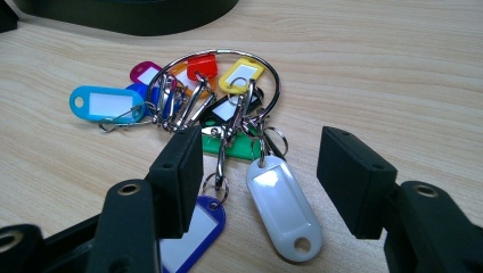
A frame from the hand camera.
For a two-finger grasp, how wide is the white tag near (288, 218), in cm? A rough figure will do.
2 centimeters
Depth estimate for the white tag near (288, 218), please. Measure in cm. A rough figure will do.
11 centimeters
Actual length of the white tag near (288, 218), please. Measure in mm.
43 millimeters
